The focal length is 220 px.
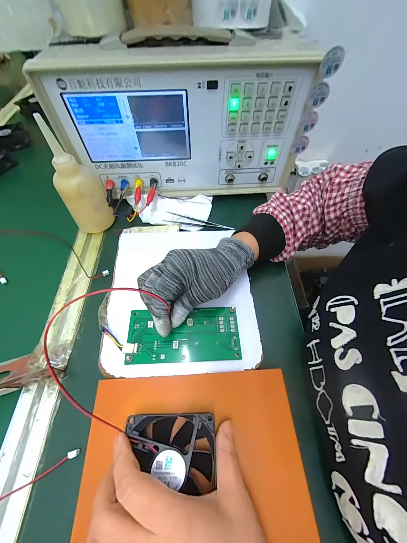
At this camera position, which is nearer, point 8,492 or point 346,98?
point 8,492

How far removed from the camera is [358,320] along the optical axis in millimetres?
194

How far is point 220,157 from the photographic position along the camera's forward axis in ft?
1.138

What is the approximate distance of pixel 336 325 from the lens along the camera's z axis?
0.209 meters

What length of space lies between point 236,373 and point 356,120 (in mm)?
578

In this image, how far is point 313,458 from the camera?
218 mm

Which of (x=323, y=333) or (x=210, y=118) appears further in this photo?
(x=210, y=118)

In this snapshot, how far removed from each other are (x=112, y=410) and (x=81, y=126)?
0.362 metres

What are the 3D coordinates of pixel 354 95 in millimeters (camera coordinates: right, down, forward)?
(283, -331, 404)

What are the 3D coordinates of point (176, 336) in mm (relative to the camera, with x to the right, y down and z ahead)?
(-33, 80, 264)

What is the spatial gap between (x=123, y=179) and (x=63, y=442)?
0.366 meters

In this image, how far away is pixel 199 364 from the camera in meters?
0.249

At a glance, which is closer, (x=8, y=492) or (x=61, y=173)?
(x=8, y=492)

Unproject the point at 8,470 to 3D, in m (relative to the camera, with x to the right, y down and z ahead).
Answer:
(-0.193, 0.197, 0.212)

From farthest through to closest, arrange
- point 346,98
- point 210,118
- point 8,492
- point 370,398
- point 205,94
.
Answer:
point 346,98
point 210,118
point 205,94
point 8,492
point 370,398

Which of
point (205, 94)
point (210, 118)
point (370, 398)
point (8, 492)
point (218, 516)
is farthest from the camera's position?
point (210, 118)

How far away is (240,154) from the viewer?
344 mm

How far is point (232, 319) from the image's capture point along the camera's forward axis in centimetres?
27.5

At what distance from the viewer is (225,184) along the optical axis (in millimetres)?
387

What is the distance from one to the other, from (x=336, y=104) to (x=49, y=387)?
2.189ft

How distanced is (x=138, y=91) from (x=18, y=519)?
46.4cm

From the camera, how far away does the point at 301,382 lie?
0.249m

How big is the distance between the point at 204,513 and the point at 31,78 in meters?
0.449
